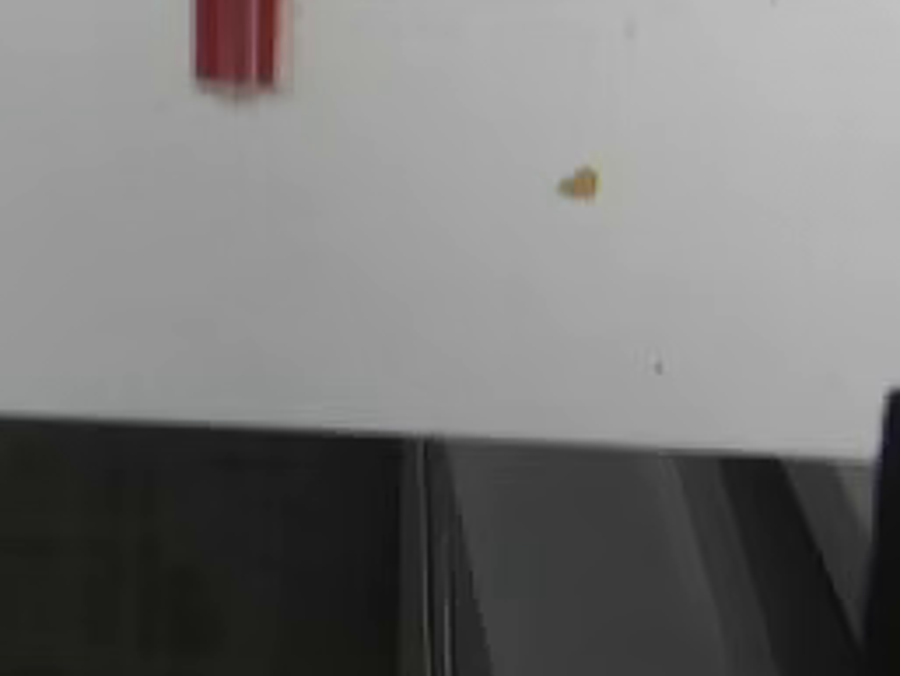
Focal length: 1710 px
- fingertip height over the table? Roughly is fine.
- ~4 inches
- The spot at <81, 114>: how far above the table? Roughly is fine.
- ~0 inches
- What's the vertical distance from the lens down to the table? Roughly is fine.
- ~8 inches
